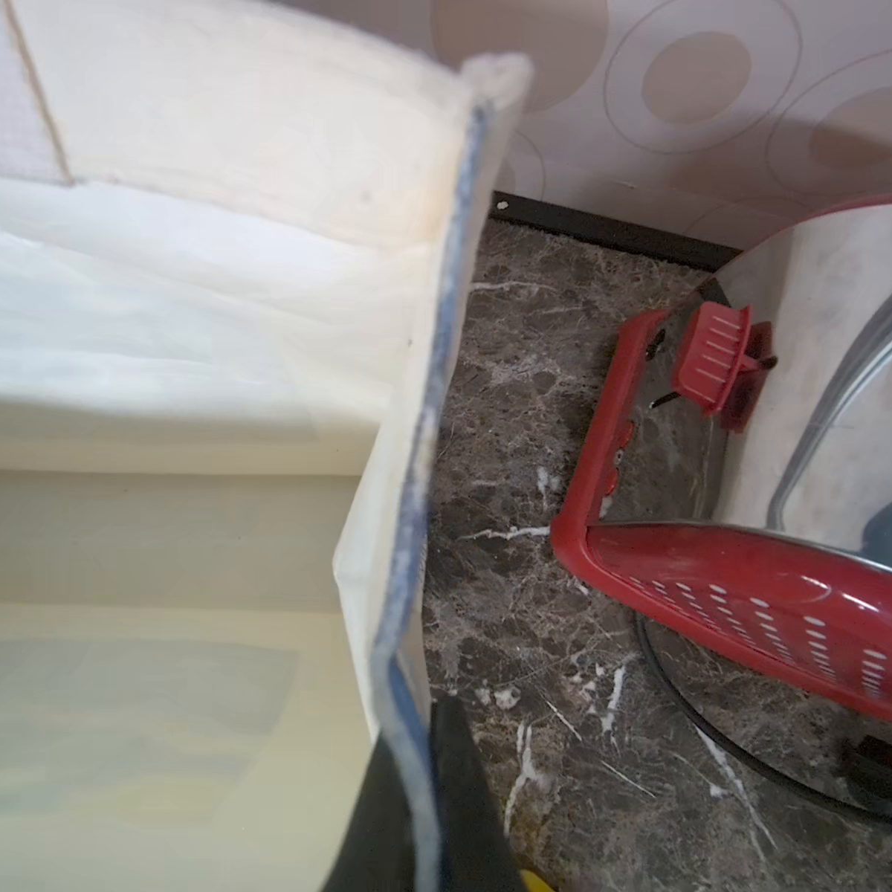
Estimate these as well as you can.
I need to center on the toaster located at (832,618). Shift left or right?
right

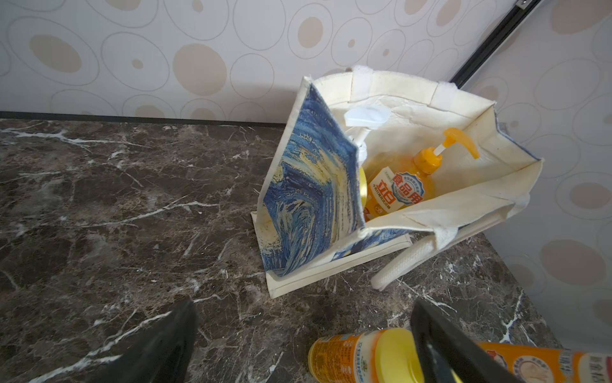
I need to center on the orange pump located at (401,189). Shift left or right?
right

